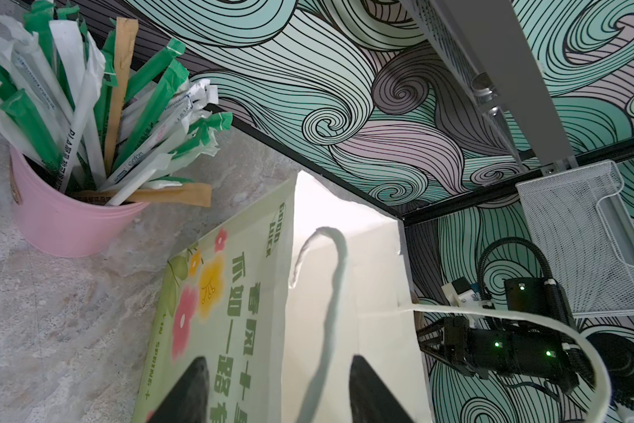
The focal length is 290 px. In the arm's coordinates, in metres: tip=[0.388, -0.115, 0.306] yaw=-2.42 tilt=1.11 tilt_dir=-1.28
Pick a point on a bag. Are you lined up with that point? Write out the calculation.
Bag: at (232, 317)
Going straight down, the gripper lands at: (97, 362)
Gap right in the picture ≈ 0.042 m
Gap up in the picture ≈ 0.027 m
Picture right, in the arm's axes = (cos(yaw), sin(yaw)) = (cos(-2.42), sin(-2.42)) = (-0.751, -0.661)
Picture up, in the arm's axes = (-sin(yaw), cos(yaw)) = (0.661, -0.751)
Move = gap right × picture right + gap up × picture up = 0.042 × (-0.751, -0.661) + 0.027 × (0.661, -0.751) = (-0.014, -0.048) m
Goal = tip + move = (0.388, -0.115) + (-0.014, -0.048) = (0.374, -0.163) m
Length of the move = √((-0.014)² + (-0.048)²) = 0.050 m
Lined up (within 0.02 m)? 0.050 ≥ 0.02, so no
